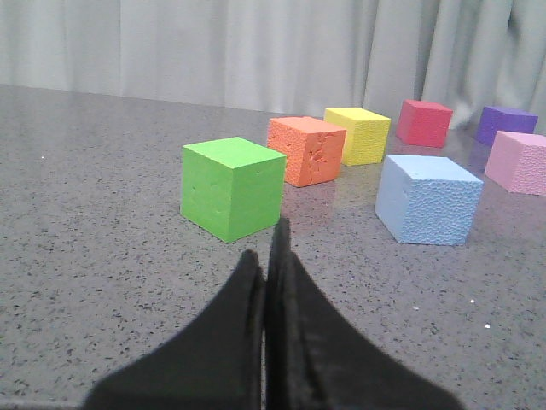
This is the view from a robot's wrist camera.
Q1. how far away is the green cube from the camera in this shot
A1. 30.2 centimetres

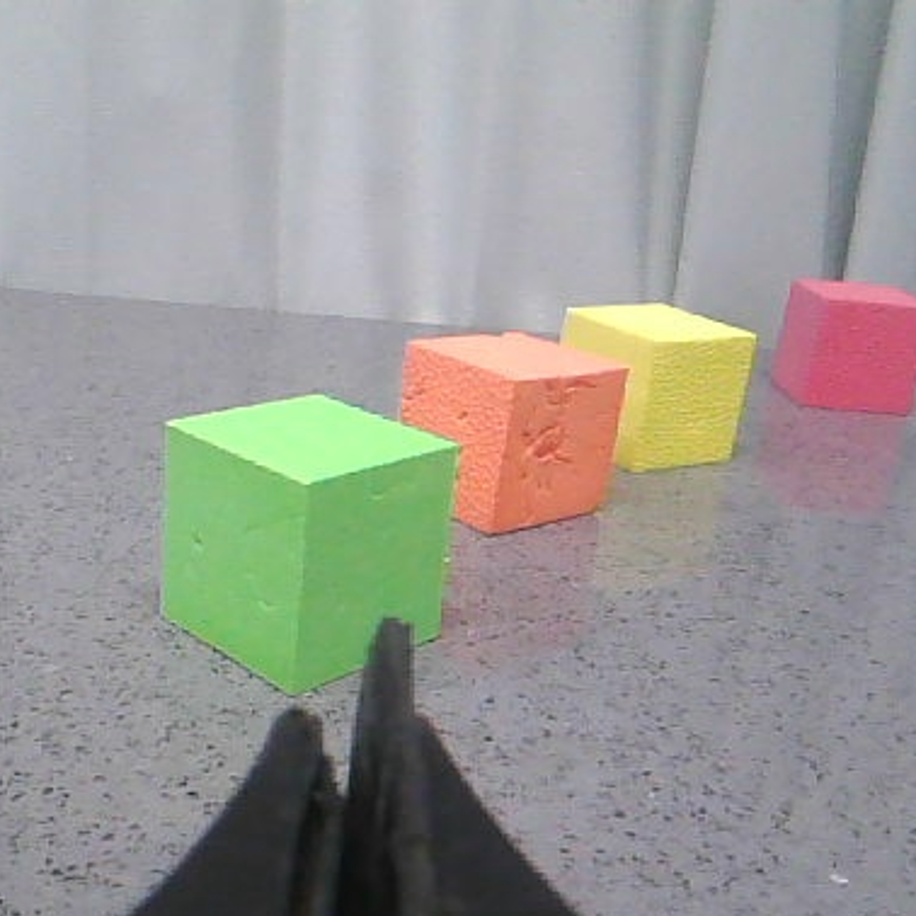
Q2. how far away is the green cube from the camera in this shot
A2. 30.4 centimetres

